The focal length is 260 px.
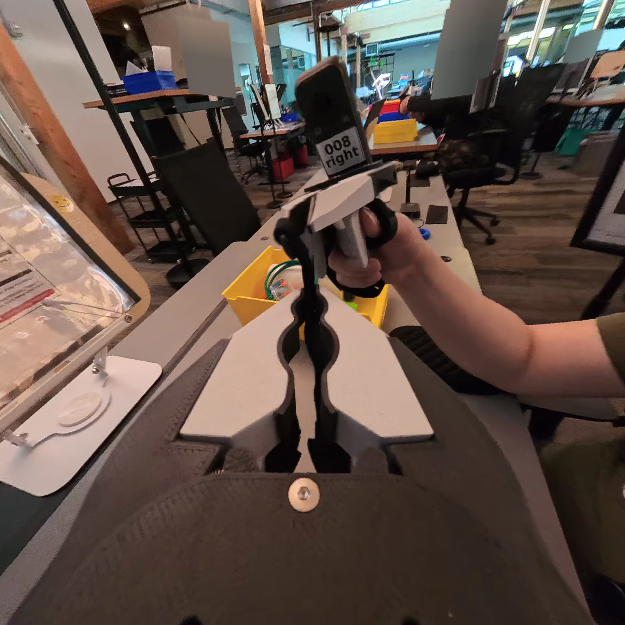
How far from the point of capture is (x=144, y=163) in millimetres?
4622

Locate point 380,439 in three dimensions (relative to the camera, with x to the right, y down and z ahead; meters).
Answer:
(0.016, 0.031, 0.064)

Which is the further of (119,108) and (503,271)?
(119,108)

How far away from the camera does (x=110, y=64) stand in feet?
13.684

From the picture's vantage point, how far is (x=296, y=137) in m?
4.815

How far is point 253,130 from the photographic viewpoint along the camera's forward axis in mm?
4255

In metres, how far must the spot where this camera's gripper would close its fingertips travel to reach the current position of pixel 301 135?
5.703

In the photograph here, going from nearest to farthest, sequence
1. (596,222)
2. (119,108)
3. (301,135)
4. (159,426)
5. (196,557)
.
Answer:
1. (196,557)
2. (159,426)
3. (596,222)
4. (119,108)
5. (301,135)

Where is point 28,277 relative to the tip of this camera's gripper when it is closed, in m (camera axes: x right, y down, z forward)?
(-0.353, -0.029, 0.174)

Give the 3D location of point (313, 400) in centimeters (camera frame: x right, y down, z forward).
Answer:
(0.2, 14.0, 41.5)

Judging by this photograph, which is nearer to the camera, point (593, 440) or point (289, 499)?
point (289, 499)

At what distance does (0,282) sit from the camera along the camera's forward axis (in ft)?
1.004

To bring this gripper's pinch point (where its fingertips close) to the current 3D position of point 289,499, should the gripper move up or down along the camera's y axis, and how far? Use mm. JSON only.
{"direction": "down", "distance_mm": 50}

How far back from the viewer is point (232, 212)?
117.3 centimetres

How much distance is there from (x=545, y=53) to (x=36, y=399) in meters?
7.449

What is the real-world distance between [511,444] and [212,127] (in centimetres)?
362.3

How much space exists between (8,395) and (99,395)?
171mm

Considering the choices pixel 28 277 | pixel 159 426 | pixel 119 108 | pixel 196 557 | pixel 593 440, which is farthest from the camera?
pixel 119 108

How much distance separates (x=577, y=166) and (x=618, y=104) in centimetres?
63.7

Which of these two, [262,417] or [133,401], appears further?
[133,401]

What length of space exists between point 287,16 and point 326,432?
24.576ft

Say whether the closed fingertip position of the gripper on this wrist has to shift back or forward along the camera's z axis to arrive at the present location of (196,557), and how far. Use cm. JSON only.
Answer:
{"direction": "back", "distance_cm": 11.0}

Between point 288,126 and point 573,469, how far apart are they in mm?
4957

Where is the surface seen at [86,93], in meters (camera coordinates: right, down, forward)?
(-3.388, -3.286, 3.930)

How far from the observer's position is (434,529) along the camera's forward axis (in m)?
0.046

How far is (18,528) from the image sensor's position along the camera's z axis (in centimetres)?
32.2

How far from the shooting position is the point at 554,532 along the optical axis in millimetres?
271
